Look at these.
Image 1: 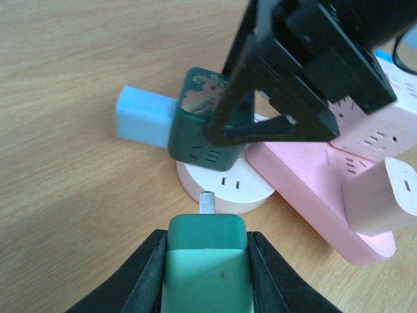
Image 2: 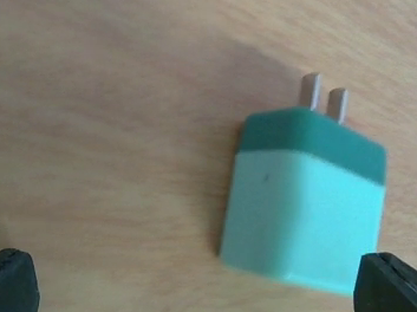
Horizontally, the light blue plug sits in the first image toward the left.
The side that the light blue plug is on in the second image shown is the right.
